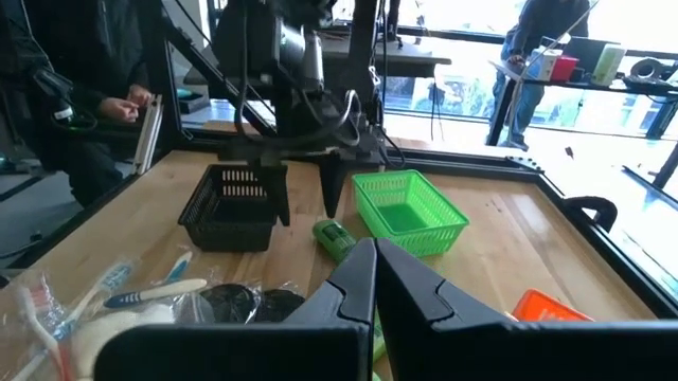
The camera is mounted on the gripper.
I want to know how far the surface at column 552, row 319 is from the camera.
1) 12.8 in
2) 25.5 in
1)
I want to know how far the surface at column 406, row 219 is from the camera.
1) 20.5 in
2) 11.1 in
1)
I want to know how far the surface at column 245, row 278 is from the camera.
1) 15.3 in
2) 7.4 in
1)
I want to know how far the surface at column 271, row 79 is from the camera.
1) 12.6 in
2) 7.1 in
1)
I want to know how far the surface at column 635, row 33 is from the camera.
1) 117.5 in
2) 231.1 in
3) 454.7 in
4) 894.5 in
1)
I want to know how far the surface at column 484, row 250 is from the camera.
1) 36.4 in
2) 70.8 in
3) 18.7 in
3)
